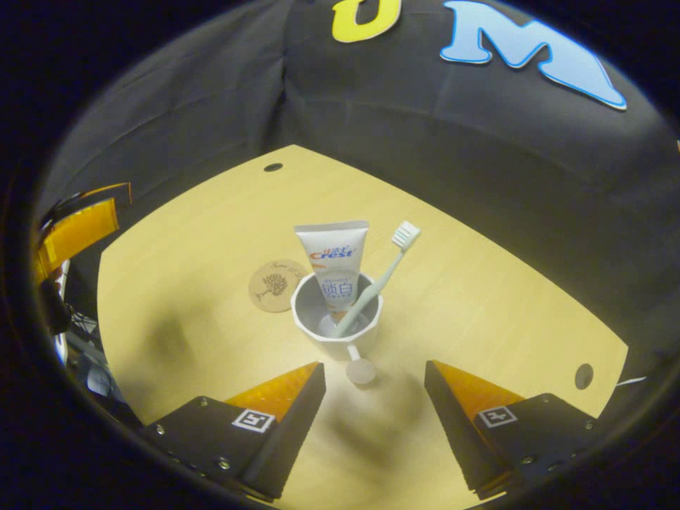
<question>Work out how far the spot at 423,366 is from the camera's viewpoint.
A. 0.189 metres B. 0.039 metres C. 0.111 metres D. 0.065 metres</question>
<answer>A.</answer>
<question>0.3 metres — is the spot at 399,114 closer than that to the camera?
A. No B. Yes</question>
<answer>A.</answer>
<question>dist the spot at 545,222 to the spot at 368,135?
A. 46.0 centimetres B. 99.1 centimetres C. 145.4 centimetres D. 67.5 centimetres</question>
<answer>A.</answer>
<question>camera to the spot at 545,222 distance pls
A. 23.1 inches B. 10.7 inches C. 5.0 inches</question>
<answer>B.</answer>
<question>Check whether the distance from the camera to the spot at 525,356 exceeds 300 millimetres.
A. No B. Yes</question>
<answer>A.</answer>
